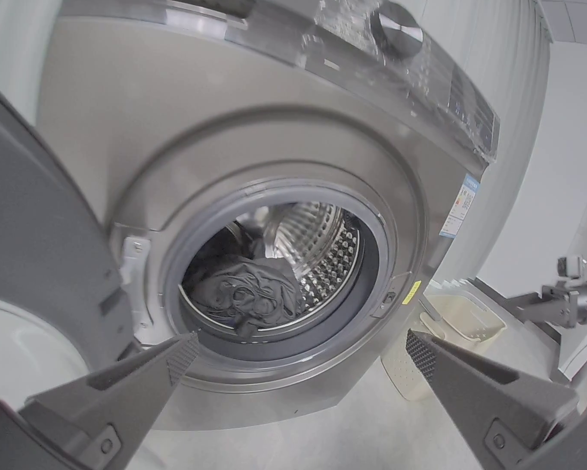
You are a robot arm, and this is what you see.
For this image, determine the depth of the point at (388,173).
25.0 centimetres.
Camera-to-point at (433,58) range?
18.6 centimetres.
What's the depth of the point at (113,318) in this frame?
15.8 centimetres.
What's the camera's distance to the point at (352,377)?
49.6 centimetres.
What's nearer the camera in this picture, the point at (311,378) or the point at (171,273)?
The point at (171,273).
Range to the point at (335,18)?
13.7 centimetres.
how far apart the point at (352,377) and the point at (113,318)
53.3 centimetres.
